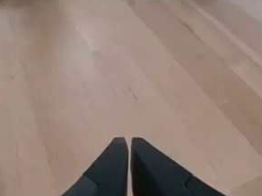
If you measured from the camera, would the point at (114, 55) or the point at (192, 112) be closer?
point at (192, 112)
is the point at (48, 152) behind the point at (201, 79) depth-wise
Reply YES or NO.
NO
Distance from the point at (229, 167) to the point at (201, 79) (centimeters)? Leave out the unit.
11.7
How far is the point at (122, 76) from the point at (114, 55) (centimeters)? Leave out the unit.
4.4
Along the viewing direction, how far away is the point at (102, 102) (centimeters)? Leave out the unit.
33.0
